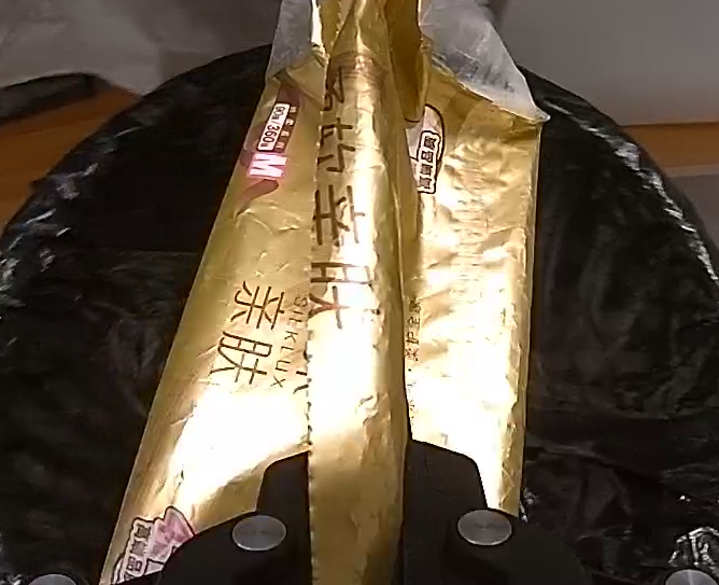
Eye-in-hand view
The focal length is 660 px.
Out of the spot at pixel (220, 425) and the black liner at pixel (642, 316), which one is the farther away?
That's the black liner at pixel (642, 316).
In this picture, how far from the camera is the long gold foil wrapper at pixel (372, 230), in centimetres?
About 8.6 cm from the camera.
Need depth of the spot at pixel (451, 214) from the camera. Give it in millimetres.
Its depth is about 146 mm.
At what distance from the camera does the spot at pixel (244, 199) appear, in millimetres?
Close to 119 mm.
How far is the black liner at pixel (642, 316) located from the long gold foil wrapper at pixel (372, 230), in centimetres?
roughly 20.8 cm
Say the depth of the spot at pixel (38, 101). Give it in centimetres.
Estimated at 31.0 cm.
